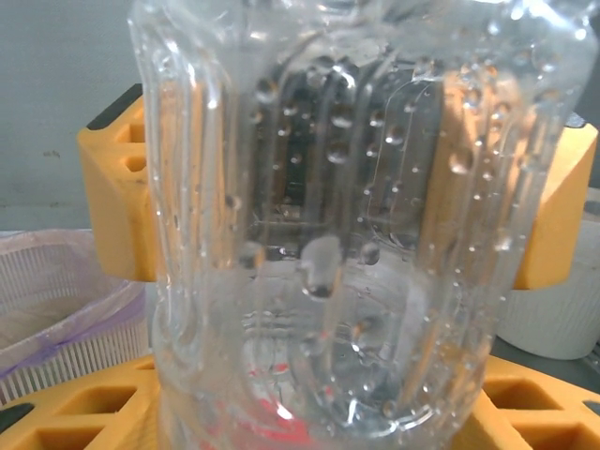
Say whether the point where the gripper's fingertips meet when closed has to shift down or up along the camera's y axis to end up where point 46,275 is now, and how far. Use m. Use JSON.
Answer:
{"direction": "down", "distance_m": 0.037}

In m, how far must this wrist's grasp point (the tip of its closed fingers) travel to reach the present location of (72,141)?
0.74

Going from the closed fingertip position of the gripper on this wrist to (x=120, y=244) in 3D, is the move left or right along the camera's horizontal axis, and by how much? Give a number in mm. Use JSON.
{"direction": "left", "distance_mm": 32}

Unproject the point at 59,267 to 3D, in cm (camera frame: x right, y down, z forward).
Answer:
(-33.9, 6.1, 52.5)

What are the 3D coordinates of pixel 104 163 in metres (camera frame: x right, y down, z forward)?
(-0.034, -0.011, 0.066)

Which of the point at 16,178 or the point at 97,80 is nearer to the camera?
the point at 97,80

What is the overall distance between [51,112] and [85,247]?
31.1cm

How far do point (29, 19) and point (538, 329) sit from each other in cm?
98.6

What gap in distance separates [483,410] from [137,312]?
16.74 inches

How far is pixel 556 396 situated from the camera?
6.3 centimetres

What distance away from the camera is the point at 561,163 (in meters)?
0.07

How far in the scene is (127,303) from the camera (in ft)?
1.29

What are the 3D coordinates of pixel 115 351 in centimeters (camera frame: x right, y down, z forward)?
(-19.4, 13.6, 39.5)

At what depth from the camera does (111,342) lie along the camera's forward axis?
1.265 ft

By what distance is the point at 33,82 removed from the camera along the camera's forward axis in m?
0.63

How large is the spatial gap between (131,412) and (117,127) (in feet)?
0.19

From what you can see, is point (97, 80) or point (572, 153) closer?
point (572, 153)

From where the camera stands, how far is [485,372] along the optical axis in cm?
7.2

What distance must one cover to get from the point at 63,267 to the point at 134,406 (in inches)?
21.85

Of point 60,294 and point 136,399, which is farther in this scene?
point 60,294

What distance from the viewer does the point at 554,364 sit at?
2.040 feet

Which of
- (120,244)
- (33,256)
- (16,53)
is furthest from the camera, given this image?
(16,53)

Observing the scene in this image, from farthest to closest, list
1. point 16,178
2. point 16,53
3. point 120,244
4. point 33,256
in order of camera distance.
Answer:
point 16,178 → point 16,53 → point 33,256 → point 120,244

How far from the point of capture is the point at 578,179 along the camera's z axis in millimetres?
67

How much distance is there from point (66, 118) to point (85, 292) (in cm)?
33.5

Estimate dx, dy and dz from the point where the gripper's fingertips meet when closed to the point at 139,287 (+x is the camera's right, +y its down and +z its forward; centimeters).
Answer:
(-17.7, 3.5, 31.7)

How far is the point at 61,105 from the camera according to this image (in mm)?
651
